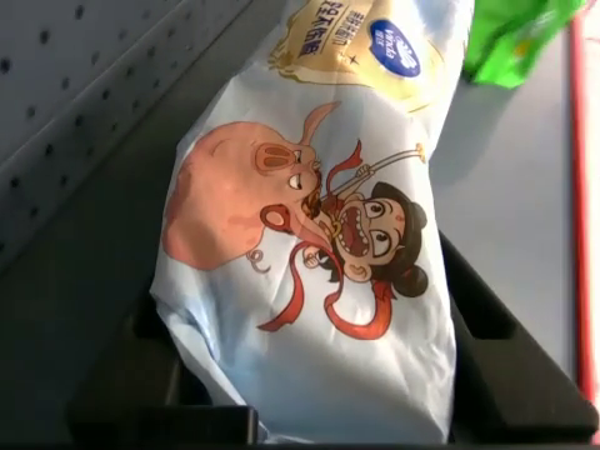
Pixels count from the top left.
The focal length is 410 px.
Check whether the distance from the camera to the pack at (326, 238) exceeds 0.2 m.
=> no
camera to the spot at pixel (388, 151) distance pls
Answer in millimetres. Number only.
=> 109
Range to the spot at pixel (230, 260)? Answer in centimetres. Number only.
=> 9.6
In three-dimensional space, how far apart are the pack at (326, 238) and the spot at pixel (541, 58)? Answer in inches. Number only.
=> 14.2
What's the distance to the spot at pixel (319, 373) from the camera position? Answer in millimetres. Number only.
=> 85
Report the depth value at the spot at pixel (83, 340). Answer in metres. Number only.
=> 0.198
